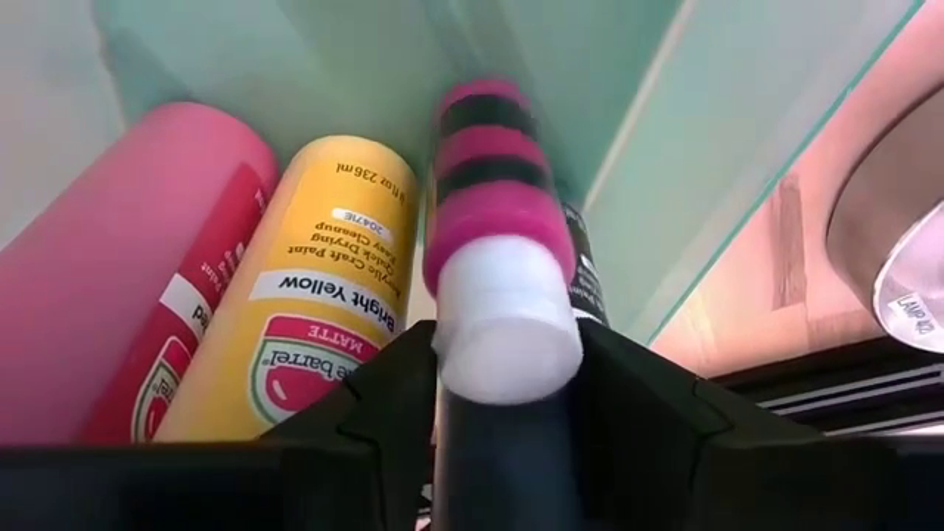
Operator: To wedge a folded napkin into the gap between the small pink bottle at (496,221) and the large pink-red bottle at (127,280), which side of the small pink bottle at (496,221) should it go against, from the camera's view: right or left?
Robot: left
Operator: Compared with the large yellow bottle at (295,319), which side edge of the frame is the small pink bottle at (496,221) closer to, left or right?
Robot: right
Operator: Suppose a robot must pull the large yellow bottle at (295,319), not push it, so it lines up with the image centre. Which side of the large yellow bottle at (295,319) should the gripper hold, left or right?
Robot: right
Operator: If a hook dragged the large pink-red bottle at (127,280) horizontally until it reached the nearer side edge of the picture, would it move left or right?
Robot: left
